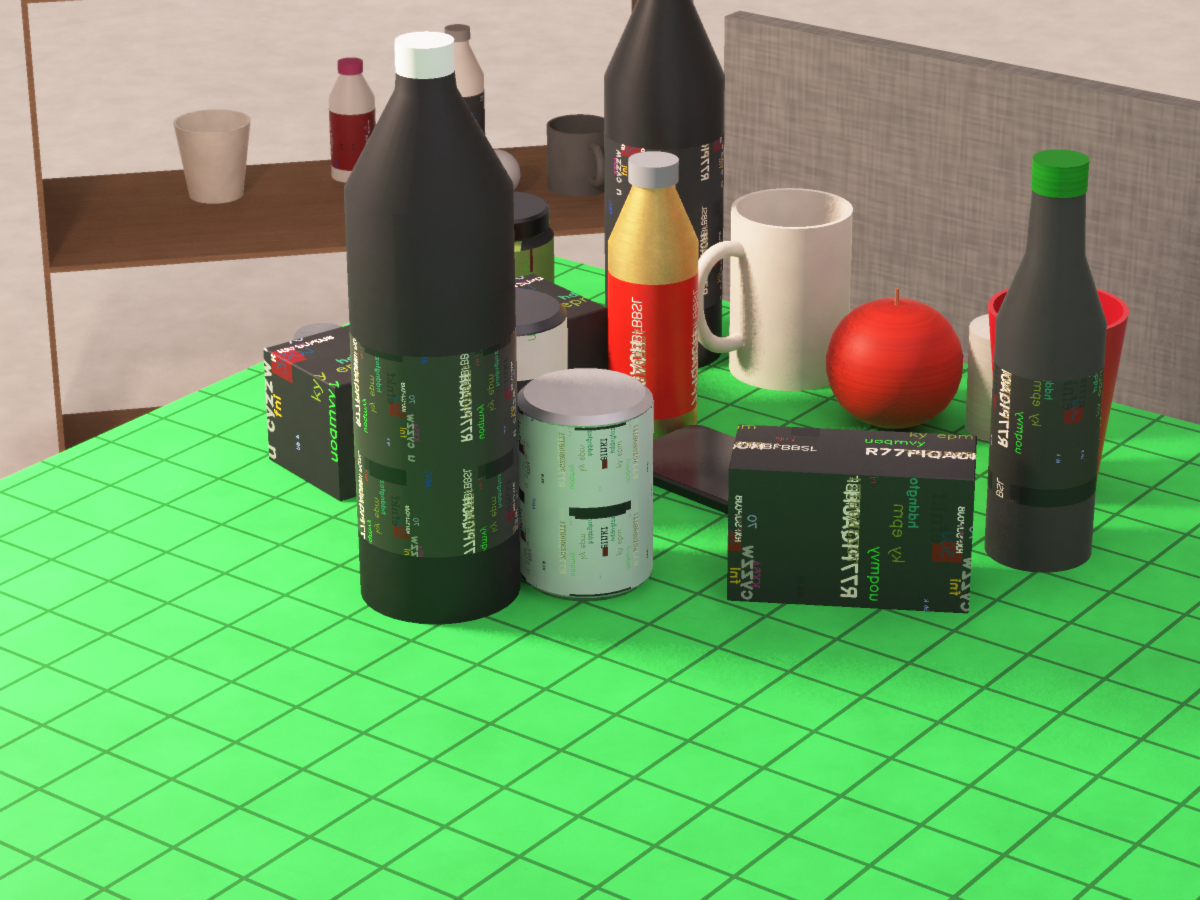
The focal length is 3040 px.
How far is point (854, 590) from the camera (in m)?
1.643
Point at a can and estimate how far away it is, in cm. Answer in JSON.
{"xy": [585, 484], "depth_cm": 162.3}
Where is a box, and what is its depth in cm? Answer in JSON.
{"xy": [851, 518], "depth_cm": 162.6}
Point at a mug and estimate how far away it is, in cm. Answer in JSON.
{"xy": [782, 286], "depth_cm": 189.5}
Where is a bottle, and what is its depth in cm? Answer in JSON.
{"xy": [655, 292], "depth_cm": 181.1}
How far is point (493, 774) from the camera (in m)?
1.487
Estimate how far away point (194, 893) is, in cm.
139.0
